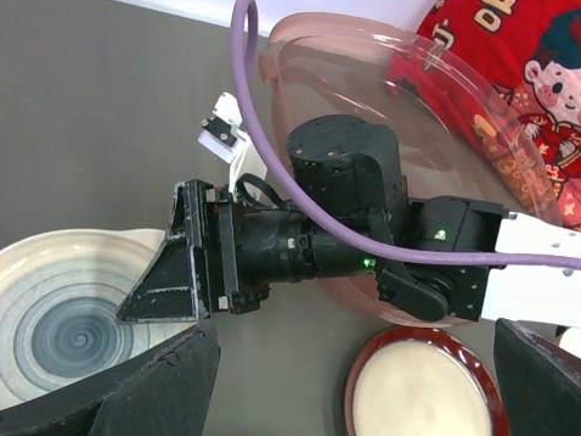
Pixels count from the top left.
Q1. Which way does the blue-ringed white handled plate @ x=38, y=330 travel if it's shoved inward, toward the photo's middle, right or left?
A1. Right

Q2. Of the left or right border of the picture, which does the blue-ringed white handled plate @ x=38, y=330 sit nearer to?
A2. Left

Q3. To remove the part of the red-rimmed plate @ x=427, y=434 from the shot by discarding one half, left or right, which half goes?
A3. Right

